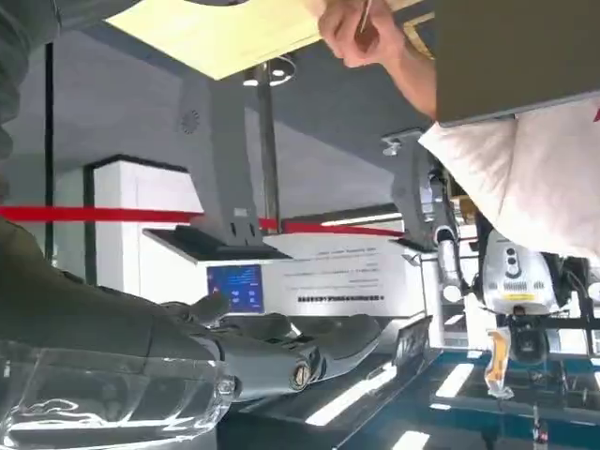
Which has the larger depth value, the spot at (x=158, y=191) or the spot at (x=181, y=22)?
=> spot at (x=158, y=191)
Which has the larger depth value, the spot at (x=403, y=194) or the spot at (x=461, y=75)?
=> spot at (x=403, y=194)
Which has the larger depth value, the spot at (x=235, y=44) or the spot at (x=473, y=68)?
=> spot at (x=235, y=44)
